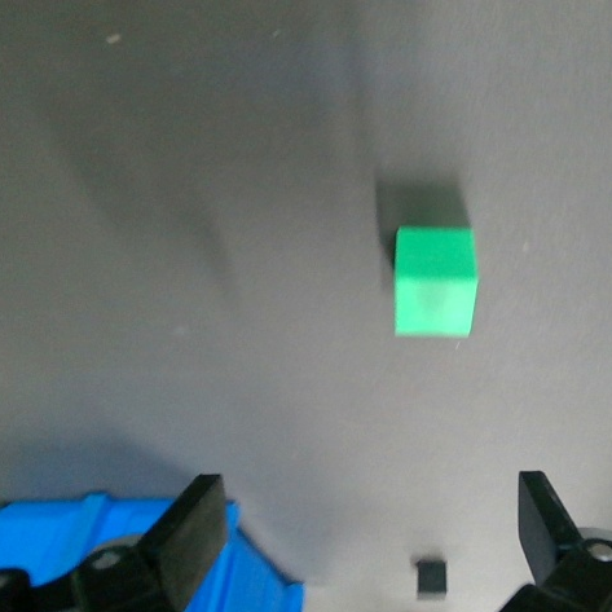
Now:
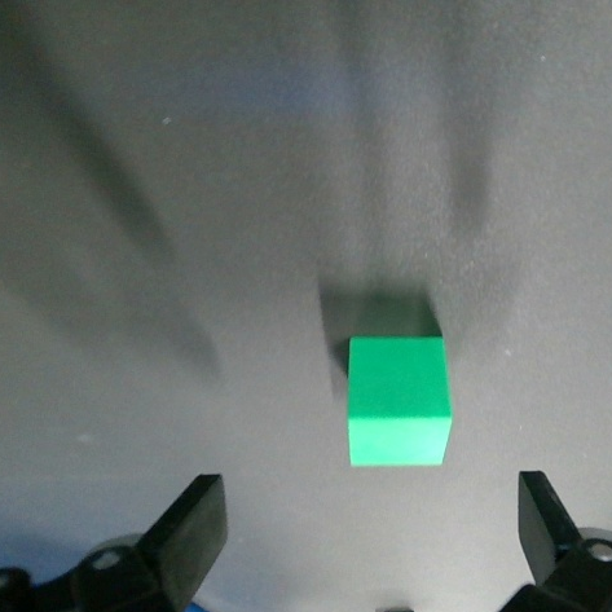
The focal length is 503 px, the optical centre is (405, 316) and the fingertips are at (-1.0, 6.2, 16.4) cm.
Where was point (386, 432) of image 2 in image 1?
[425, 291]
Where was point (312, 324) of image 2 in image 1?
[368, 215]
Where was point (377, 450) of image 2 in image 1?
[417, 317]
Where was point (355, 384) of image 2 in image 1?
[400, 262]
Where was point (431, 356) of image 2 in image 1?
[462, 241]
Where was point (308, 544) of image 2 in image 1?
[352, 465]
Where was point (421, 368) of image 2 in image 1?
[453, 247]
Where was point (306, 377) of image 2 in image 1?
[360, 268]
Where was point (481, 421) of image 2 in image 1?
[504, 324]
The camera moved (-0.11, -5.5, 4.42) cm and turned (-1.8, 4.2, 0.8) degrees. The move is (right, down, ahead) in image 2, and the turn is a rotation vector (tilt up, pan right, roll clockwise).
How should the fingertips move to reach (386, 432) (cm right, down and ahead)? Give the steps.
Match in image 1: (425, 291)
Lens distortion: small
Corrected for the turn = (425, 291) rotated by (1.8, -4.2, -0.8) degrees = (388, 275)
Shift in y = 275 - 432 = -157 px
Pixels from centre = 275 - 316 = -41 px
Depth = (focal length * move down - pixels from centre * move ahead) / shift = (503 * (-5.5) - (-41) * 4.42) / (-157) = (-2766.5 - (-181.22)) / (-157) = -2585.28 / (-157) = 16.5 cm
Right of the camera = (x - centre x) * depth / focal length = (386 - 405) * 16.5 / 503 = -0.6 cm
Down from the camera = (y - centre y) * depth / focal length = (432 - 316) * 16.5 / 503 = 3.8 cm
From the fingertips = (right, down, depth) - fingertips = (-0.6, 3.8, 16.5) - (-1.0, 6.2, 16.4) = (0.4, -2.4, 0.1) cm
If I closed now, would that point be between the fingertips? no
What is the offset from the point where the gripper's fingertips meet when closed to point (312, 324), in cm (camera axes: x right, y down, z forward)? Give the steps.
Match in image 1: (368, 215)
Lens distortion: small
Corrected for the turn = (368, 215) rotated by (1.8, -4.2, -0.8) degrees = (329, 198)
Shift in y = 198 - 324 = -126 px
Pixels from centre = 198 - 316 = -118 px
Depth = (focal length * move down - pixels from centre * move ahead) / shift = (503 * (-5.5) - (-118) * 4.42) / (-126) = (-2766.5 - (-521.56)) / (-126) = -2244.94 / (-126) = 17.8 cm
Right of the camera = (x - centre x) * depth / focal length = (312 - 405) * 17.8 / 503 = -3.3 cm
Down from the camera = (y - centre y) * depth / focal length = (324 - 316) * 17.8 / 503 = 0.3 cm
From the fingertips = (right, down, depth) - fingertips = (-3.3, 0.3, 17.8) - (-1.0, 6.2, 16.4) = (-2.3, -5.9, 1.4) cm
If I closed now, would that point be between the fingertips? no
